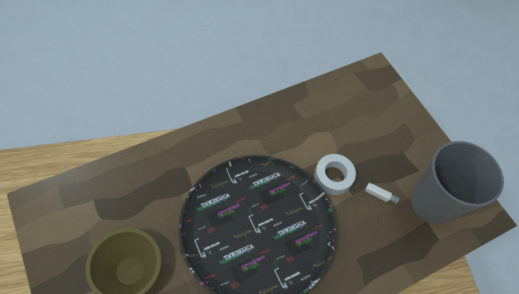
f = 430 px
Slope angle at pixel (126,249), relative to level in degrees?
About 54 degrees
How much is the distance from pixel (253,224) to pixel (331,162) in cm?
About 14.2 cm
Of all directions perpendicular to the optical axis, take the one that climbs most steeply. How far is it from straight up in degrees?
About 62 degrees
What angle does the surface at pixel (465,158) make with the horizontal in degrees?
About 83 degrees
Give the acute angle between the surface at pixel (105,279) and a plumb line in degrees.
About 34 degrees
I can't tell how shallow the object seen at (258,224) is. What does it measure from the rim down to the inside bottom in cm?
About 1.5 cm
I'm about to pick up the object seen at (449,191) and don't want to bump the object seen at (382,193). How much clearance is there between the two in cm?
About 1.9 cm
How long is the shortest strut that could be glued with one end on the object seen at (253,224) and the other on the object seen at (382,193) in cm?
About 6.2 cm
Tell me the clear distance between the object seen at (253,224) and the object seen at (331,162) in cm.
About 0.6 cm
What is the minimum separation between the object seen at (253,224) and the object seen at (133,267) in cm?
About 3.0 cm
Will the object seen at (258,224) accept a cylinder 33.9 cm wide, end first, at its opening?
No
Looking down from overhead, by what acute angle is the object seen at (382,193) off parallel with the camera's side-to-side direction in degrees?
About 28 degrees
